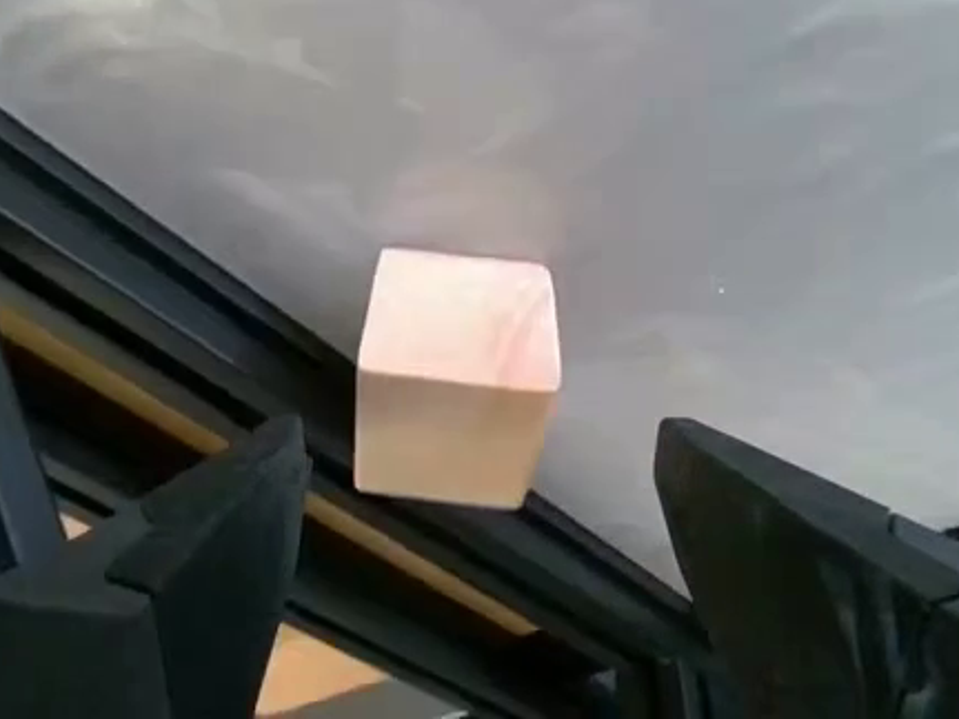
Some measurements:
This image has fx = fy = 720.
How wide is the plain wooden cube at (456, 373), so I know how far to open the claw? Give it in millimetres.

Something like 29 mm.

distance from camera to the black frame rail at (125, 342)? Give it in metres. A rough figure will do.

That's 0.13 m.

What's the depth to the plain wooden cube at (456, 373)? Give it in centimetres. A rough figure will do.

Around 10 cm.

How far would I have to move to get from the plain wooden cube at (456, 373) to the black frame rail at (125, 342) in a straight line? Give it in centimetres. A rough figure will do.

Best guess: 6 cm.

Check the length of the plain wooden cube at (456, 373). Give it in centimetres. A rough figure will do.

Roughly 4 cm.

